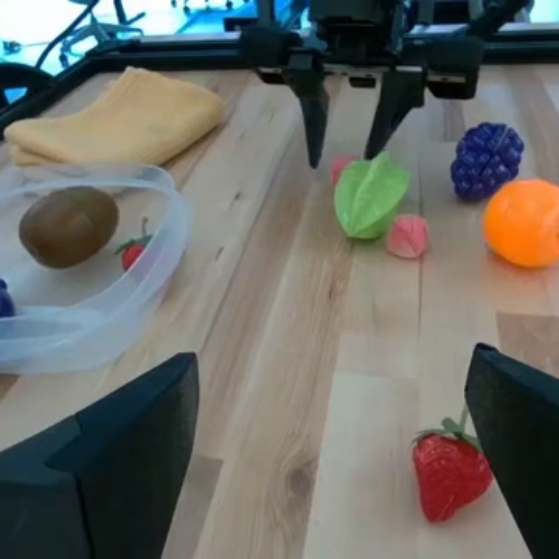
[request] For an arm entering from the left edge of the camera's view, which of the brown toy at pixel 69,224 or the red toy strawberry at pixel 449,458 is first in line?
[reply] the brown toy
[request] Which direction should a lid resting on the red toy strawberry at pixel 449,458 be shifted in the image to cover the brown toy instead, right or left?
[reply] left
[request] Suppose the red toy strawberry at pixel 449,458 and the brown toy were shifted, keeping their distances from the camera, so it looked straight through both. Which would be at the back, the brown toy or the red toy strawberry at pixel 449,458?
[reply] the brown toy
